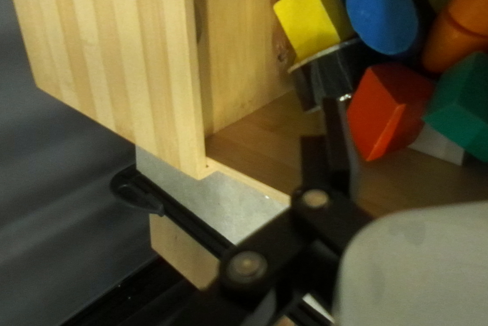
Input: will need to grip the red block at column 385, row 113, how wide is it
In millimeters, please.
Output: 41 millimetres
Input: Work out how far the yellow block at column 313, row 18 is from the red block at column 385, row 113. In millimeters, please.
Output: 76 millimetres
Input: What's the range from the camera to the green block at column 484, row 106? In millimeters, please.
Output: 202 millimetres
